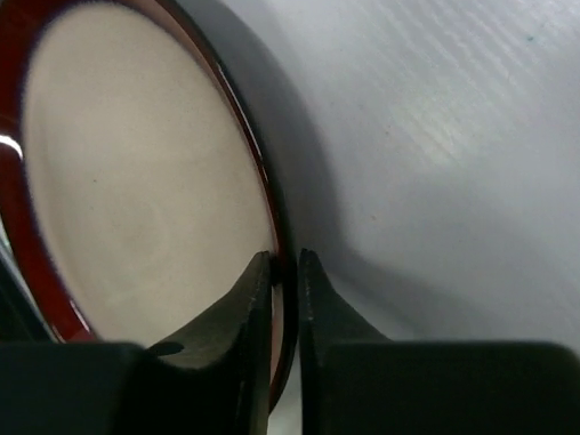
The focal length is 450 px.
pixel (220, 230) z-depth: 6.5 in.
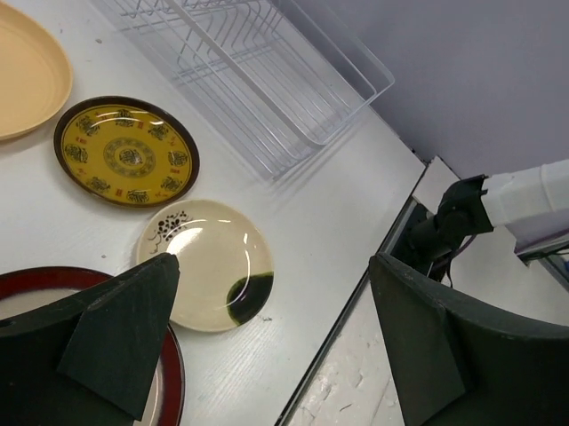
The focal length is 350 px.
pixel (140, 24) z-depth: 20.0 in.
